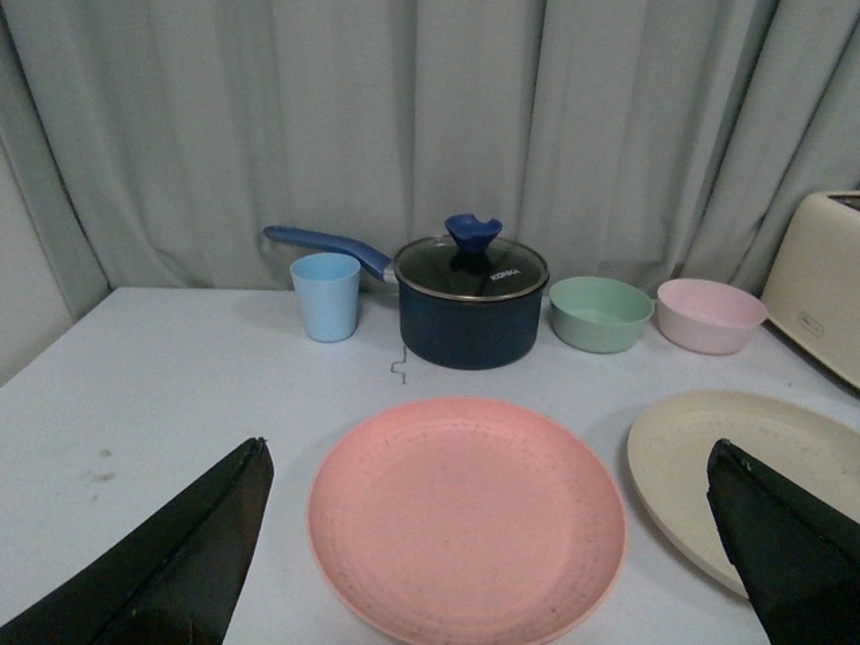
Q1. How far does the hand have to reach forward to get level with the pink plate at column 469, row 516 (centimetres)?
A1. 20.7 centimetres

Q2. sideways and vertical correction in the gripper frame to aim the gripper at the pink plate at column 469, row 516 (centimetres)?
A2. right: 2.2 centimetres and down: 25.9 centimetres

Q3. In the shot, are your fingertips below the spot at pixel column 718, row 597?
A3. no

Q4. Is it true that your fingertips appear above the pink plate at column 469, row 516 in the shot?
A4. yes

